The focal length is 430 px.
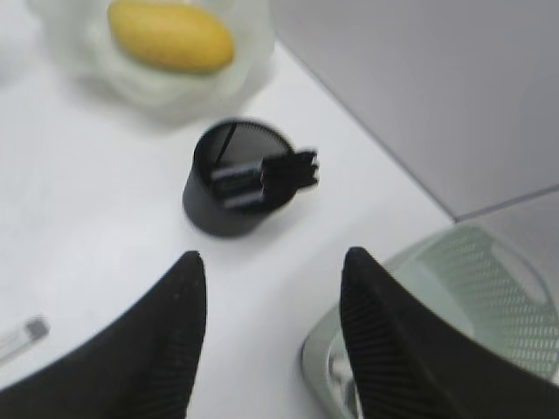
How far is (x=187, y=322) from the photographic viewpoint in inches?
3.75

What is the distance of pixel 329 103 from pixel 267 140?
0.510 ft

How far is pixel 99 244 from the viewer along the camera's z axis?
35.2 centimetres

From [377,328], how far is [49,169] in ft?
1.14

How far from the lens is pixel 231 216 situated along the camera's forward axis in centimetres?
31.3

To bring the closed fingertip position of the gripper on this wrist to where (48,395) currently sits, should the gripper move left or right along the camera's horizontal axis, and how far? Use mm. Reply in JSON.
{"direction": "left", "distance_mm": 30}

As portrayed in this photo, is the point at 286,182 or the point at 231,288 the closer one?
the point at 286,182

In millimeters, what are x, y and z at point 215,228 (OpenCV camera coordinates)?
(-55, 29, 355)

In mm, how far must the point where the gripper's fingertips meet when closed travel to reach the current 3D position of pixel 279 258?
272

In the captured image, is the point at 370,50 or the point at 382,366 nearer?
the point at 382,366

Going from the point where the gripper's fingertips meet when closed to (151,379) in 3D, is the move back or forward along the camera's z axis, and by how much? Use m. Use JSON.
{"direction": "back", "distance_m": 0.052}

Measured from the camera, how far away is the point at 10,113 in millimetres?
366

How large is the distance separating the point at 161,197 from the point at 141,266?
62 millimetres

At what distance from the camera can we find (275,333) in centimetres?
37.1

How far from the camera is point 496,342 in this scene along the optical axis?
41.0 cm

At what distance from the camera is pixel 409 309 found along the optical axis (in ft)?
0.29

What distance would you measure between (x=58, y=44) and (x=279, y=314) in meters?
0.30

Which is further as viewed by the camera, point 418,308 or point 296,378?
point 296,378

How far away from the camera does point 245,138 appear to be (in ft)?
1.14

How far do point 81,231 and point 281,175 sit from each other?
17.4cm

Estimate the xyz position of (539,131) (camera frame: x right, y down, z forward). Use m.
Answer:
(0.201, -0.048, 0.336)

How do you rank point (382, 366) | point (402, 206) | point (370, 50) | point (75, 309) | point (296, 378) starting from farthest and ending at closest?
point (402, 206), point (370, 50), point (296, 378), point (75, 309), point (382, 366)

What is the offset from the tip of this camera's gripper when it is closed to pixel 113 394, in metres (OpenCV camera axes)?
(-0.022, 0.002, -0.062)

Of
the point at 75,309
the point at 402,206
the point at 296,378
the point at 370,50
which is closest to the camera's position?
the point at 75,309

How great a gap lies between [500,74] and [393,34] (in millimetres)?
96

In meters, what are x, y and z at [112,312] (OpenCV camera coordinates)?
(-0.134, 0.094, 0.341)

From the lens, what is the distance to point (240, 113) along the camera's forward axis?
438 millimetres
